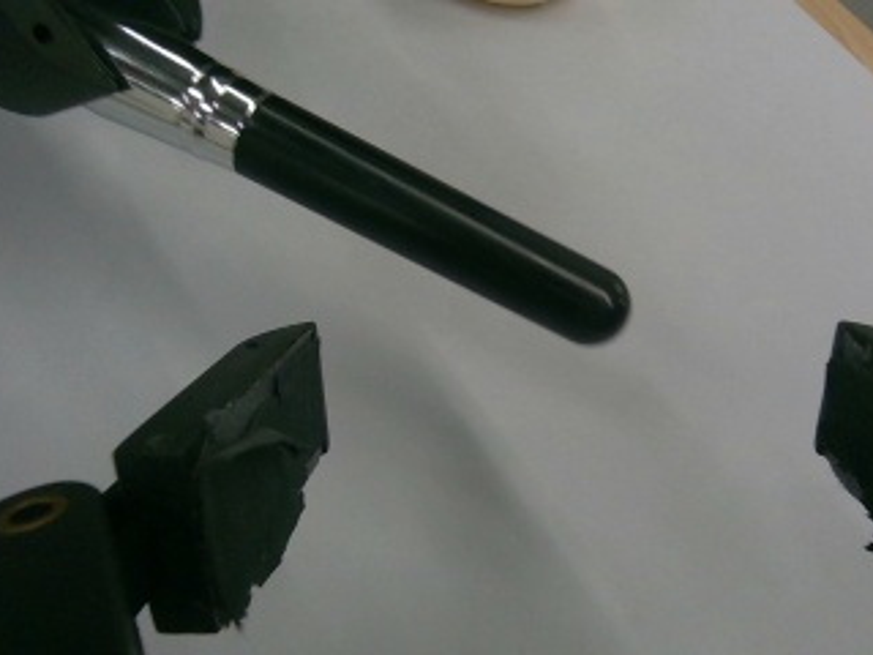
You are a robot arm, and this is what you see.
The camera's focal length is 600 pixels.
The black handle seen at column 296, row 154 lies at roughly 10 centimeters from the camera.
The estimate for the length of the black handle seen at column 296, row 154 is 7 centimeters.
